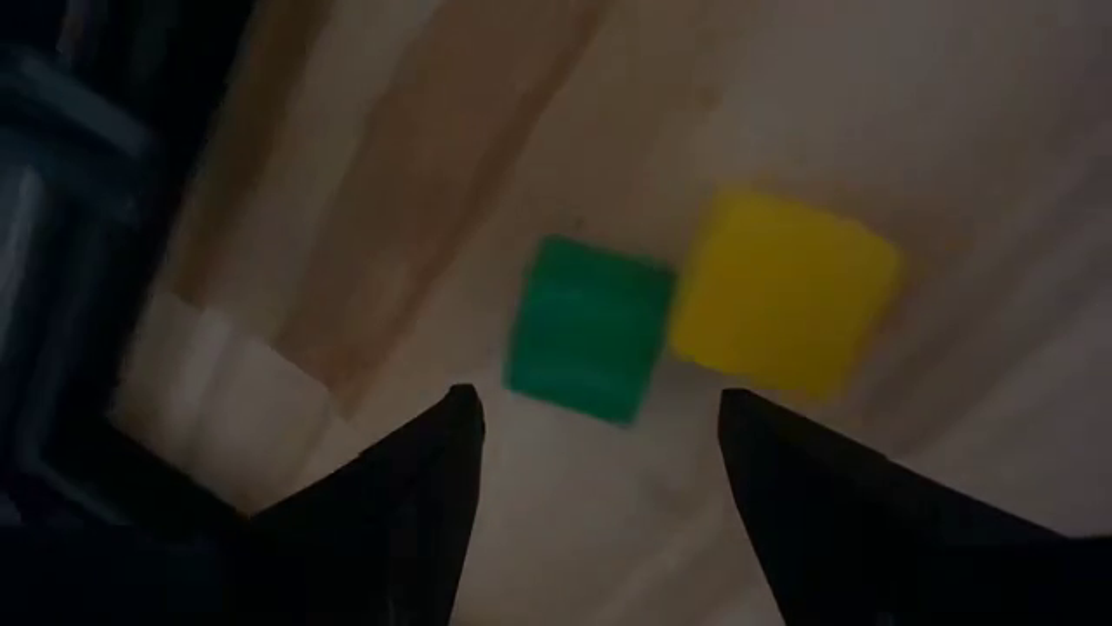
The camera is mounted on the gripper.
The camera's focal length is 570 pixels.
Operator: Would you mind estimating how wide the green block near column 588, row 327 is, in m? No need to be exact. Tell me briefly.
Robot: About 0.03m across.
Operator: Determine the distance from the yellow block near column 784, row 291 to the green block near column 588, row 327. Use m. No need to be exact. Tell me briefly.
Robot: roughly 0.04m
Operator: If you measured from the camera, would the yellow block near column 784, row 291 or the green block near column 588, row 327 be closer? Tell me briefly.
Robot: The yellow block, I think.
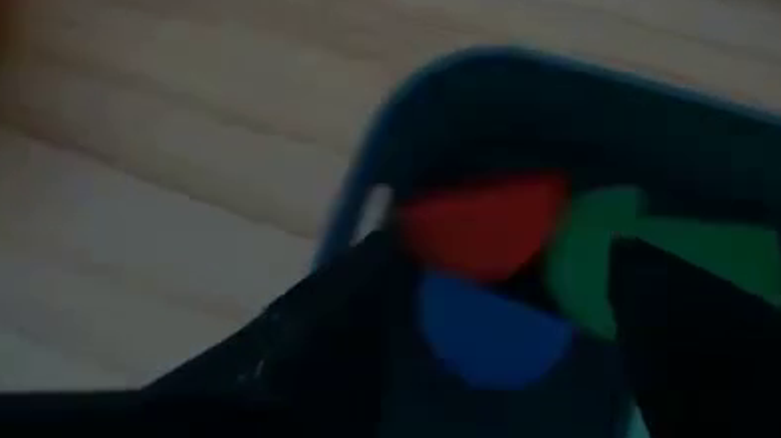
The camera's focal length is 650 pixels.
Operator: Determine the distance from the teal bin near column 465, row 74 to the red block near column 485, row 223. Use m. No need to be exact. Tell me briefly.
Robot: roughly 0.04m
